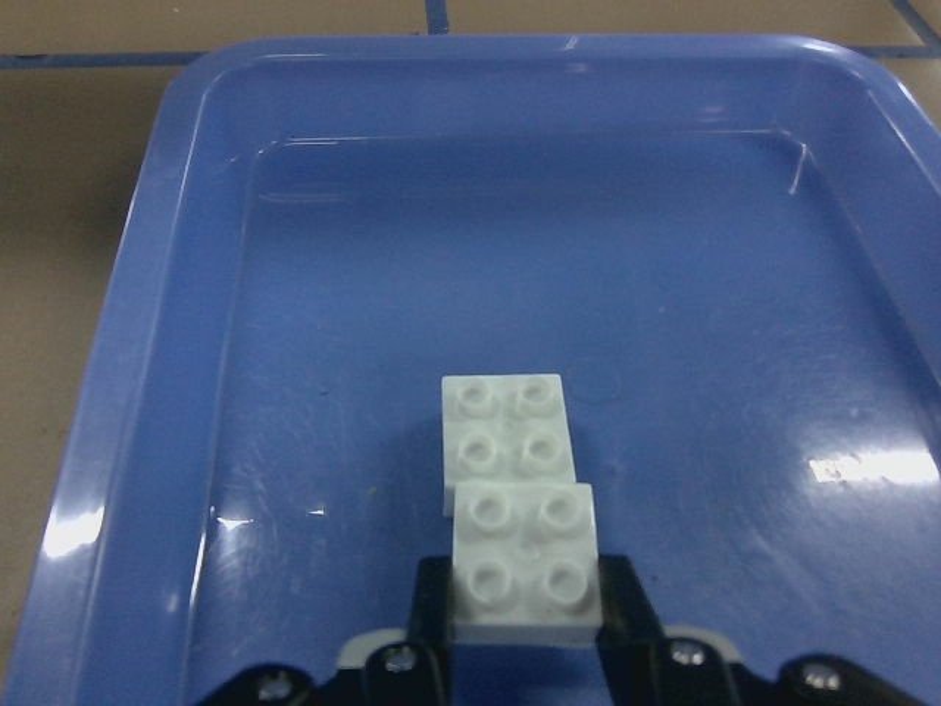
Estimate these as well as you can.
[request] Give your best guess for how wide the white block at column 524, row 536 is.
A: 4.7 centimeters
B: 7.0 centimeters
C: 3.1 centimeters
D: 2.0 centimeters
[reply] C
